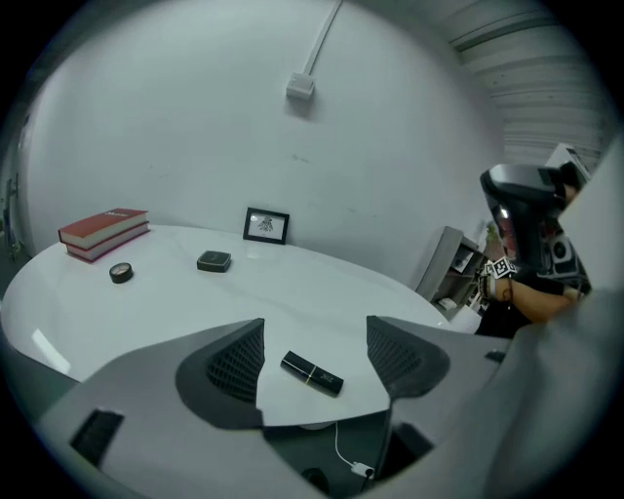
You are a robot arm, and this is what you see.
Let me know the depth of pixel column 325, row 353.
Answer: 0.184 m
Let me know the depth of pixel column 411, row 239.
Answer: 0.723 m
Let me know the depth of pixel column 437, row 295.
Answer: 1.009 m
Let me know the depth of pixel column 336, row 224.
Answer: 0.598 m
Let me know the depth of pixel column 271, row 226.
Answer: 0.520 m
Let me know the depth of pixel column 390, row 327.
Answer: 0.064 m
